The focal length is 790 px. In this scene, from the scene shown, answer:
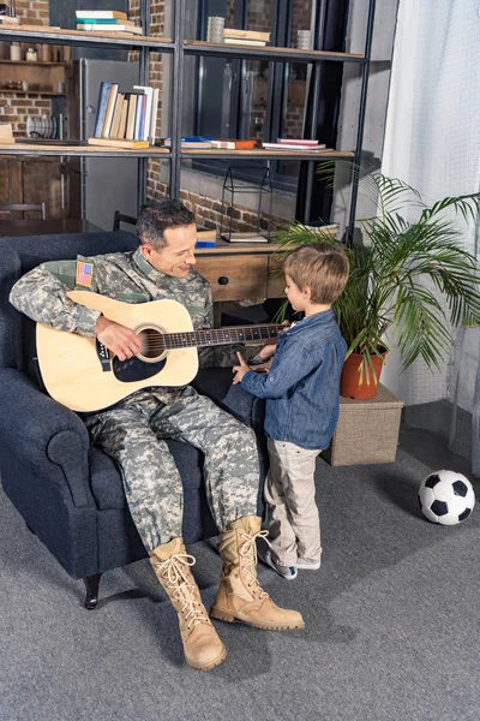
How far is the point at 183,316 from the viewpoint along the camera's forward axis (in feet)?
8.43

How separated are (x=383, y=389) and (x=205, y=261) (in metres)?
0.94

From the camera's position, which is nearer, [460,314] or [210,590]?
[210,590]

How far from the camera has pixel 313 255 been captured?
7.61 feet

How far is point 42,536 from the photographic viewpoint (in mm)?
2408

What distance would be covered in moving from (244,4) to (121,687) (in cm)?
480

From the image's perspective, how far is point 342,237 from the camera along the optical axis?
3961mm

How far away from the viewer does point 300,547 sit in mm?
2551

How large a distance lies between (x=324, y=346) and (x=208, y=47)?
1.66 metres

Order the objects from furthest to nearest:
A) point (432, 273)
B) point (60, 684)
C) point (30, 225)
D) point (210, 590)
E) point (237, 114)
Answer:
point (237, 114), point (30, 225), point (432, 273), point (210, 590), point (60, 684)

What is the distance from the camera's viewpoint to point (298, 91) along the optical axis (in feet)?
16.6

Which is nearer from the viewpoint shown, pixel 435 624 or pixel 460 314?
pixel 435 624

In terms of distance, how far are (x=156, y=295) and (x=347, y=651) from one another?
4.08 feet

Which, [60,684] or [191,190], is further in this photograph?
[191,190]

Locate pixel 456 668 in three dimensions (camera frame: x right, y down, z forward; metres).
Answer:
(0.58, 0.83, 2.13)

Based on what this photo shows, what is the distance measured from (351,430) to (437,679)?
1296 mm

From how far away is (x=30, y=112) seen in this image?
724cm

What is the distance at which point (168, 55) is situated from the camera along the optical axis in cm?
604

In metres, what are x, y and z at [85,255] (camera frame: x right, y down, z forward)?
(-0.55, -0.38, 2.83)

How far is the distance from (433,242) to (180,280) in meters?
1.08

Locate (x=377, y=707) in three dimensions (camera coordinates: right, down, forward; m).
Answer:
(0.34, 0.86, 1.98)

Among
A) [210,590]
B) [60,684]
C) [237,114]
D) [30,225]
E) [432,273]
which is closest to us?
[60,684]

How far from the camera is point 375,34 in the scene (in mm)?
3660
